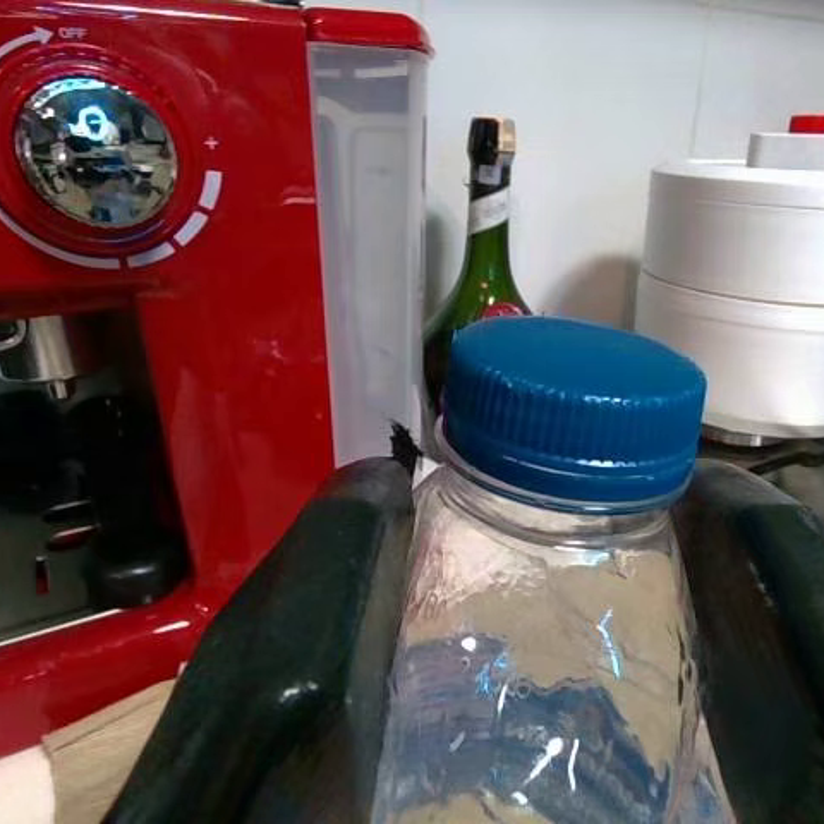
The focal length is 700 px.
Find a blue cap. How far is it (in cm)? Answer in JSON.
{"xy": [570, 411], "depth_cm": 7.0}
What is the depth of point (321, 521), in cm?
7.5
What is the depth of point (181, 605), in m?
0.295
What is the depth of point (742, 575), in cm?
7.1
